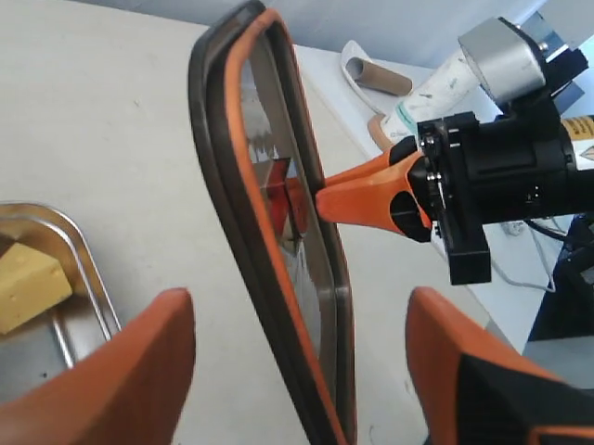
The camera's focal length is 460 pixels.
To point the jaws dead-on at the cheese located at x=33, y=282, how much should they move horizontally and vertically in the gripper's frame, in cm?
left 19.0 centimetres; down 9.9 centimetres
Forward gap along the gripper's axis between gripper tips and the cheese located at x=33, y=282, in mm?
191 millimetres
